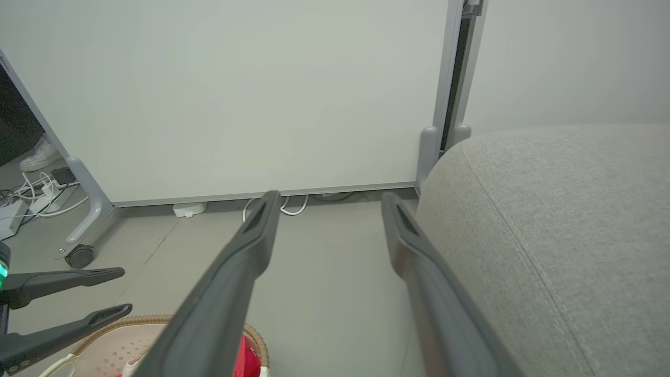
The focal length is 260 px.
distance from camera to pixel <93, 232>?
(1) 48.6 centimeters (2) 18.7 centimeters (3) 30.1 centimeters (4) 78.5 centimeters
4
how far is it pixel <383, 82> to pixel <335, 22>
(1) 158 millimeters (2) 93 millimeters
1
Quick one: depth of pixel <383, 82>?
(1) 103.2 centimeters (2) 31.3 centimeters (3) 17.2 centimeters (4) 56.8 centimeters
4
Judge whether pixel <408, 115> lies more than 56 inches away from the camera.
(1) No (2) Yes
1
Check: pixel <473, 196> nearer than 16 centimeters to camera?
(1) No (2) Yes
1
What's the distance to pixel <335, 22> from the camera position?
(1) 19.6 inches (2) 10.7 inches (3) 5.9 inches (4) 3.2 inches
1
